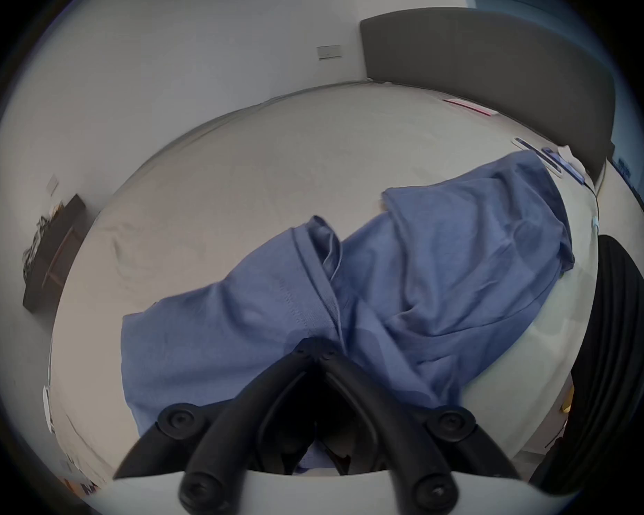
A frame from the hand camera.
The spot at (359,114) — depth, in mm? No need to be exact. Just the number. 405
The spot at (319,174) — depth, in mm? No need to be exact. Just the number. 246
The spot at (367,336) — depth, in mm? No need to be exact. Just the number. 118
